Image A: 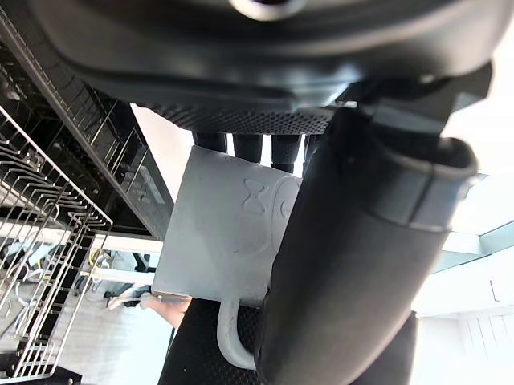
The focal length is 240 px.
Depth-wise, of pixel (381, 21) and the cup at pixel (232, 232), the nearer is pixel (381, 21).
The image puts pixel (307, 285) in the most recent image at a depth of 0.06 m.
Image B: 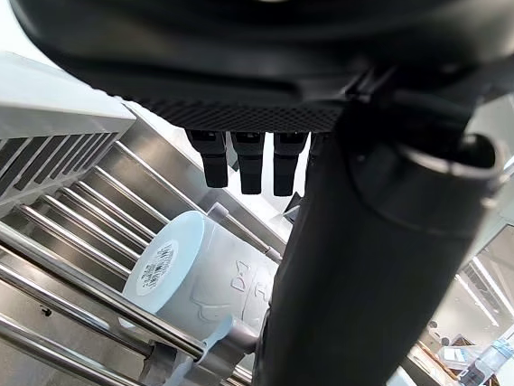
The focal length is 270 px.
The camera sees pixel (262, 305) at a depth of 0.16 m.
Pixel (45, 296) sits 0.12 m from the camera.
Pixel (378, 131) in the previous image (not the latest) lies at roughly 0.04 m from the camera.
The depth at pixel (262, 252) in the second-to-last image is 0.10 m.
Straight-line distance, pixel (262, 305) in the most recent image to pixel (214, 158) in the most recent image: 0.09 m.
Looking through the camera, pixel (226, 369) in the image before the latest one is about 0.10 m away.
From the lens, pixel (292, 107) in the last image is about 0.06 m away.
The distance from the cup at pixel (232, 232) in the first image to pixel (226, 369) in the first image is 0.05 m.
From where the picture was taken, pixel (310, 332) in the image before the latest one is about 0.06 m away.
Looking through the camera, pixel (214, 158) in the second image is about 0.15 m away.
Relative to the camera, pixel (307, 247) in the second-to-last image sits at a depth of 0.06 m.
